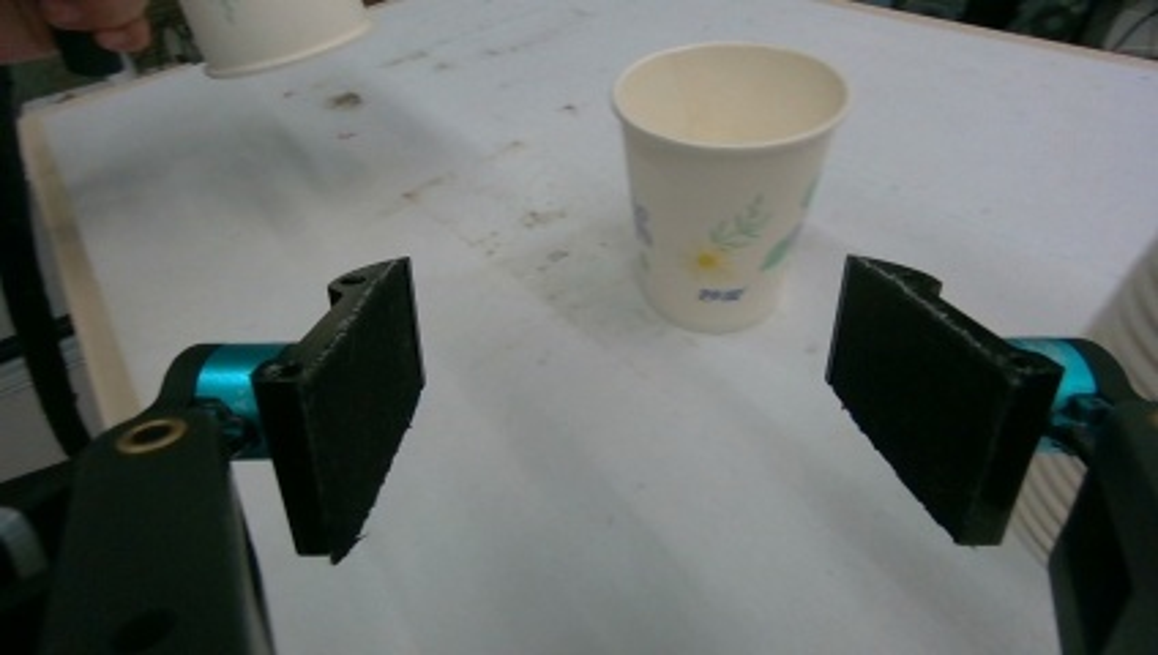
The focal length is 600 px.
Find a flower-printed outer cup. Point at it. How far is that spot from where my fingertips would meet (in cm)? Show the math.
Where the fingertips would meet: pixel (625, 361), depth: about 11.2 cm
Flower-printed outer cup: pixel (730, 107), depth: about 21.2 cm
Forward = object depth - fingertip depth = 21.2 - 11.2 = 10.0 cm
Right of the fingertips: about 4.6 cm
Down from the fingertips: about -8.5 cm
Total distance = sqrt(forward^2 + right^2 + down^2) = sqrt(10.0^2 + 4.6^2 + (-8.5)^2) = 13.9 cm
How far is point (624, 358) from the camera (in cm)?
21.3
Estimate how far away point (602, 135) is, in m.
0.333
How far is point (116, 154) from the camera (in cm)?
36.9
